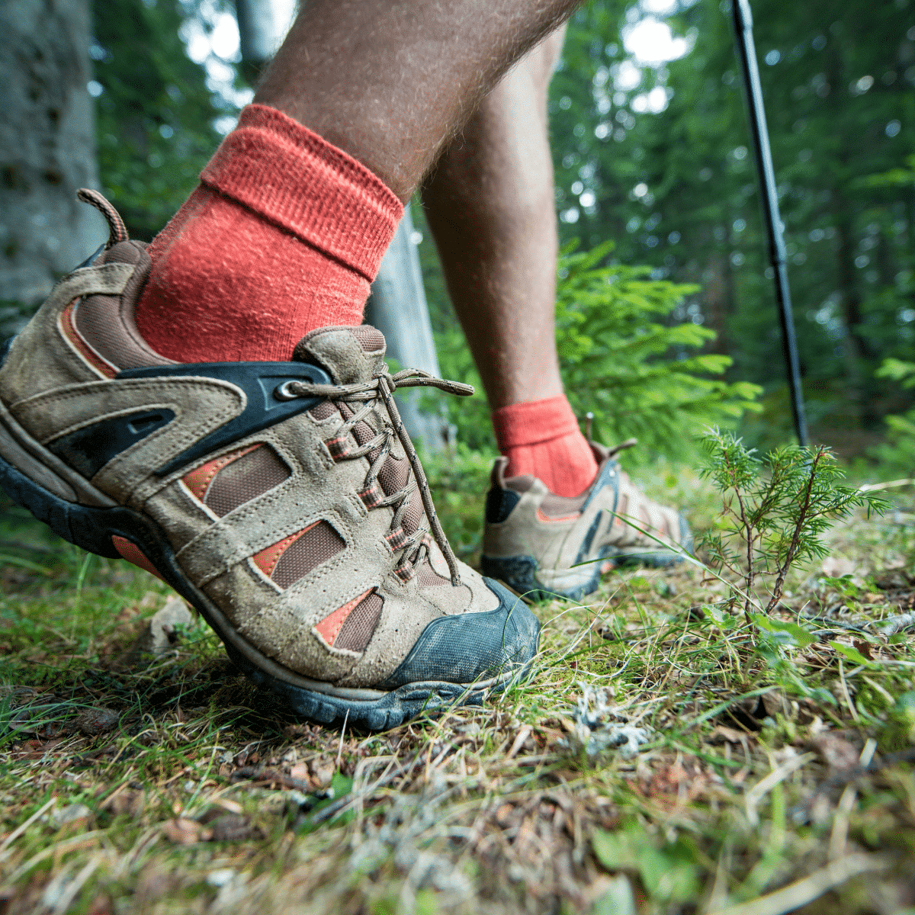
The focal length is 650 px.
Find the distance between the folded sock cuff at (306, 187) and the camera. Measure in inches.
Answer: 12.7 inches
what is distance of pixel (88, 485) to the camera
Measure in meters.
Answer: 0.335 meters
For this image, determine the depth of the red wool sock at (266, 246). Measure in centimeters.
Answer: 32.8 centimeters
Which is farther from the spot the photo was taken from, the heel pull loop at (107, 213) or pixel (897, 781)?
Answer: The heel pull loop at (107, 213)
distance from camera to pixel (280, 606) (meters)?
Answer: 0.342 meters
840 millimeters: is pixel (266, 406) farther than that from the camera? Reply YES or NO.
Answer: NO
